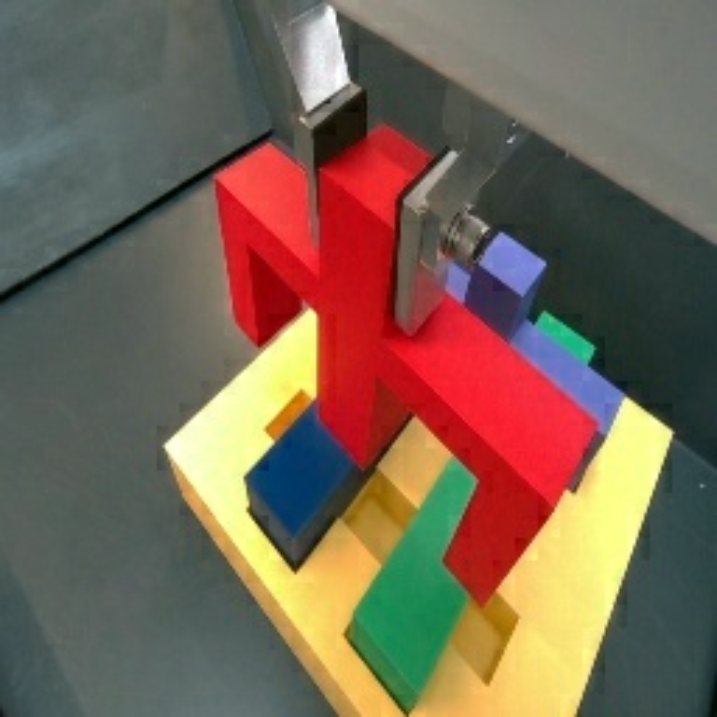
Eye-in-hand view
distance camera to the surface at 488,396 = 0.133 meters
distance camera to the surface at 93,32 = 0.427 meters
distance camera to the surface at 278,102 = 0.514 meters
